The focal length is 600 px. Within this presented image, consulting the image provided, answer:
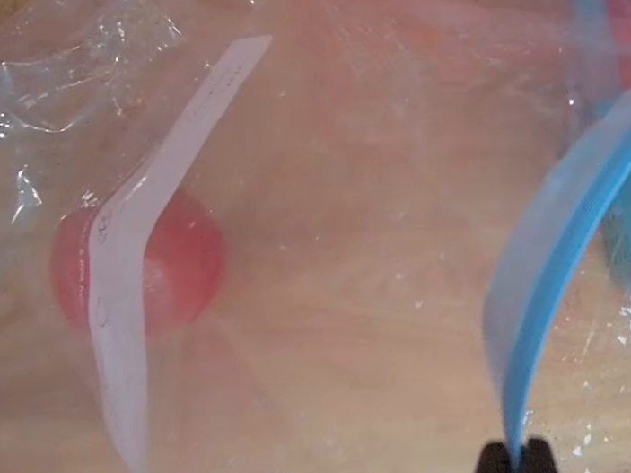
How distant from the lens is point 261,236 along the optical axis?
13.99 inches

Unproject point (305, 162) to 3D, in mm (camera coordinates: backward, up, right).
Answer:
(-362, 41, -3)

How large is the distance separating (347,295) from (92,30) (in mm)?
201

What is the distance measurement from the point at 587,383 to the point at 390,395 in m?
0.110

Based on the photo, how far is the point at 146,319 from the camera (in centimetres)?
35.1

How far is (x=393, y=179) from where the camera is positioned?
357 mm

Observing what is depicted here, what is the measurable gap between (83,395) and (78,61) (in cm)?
16.3

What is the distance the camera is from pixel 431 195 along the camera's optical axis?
1.162ft

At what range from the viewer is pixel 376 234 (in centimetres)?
35.2

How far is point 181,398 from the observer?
0.343 meters

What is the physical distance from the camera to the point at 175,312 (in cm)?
35.0

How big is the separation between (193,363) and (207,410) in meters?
0.022

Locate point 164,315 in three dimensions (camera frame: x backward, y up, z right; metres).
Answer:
(-0.350, -0.033, -0.068)

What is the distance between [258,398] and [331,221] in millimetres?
90

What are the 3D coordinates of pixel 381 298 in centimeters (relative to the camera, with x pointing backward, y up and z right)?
(-34.5, -3.1, 3.8)

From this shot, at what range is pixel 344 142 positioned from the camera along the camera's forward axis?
36.3cm

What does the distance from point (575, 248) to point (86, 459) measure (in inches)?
11.78

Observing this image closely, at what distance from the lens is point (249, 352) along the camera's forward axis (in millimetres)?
345
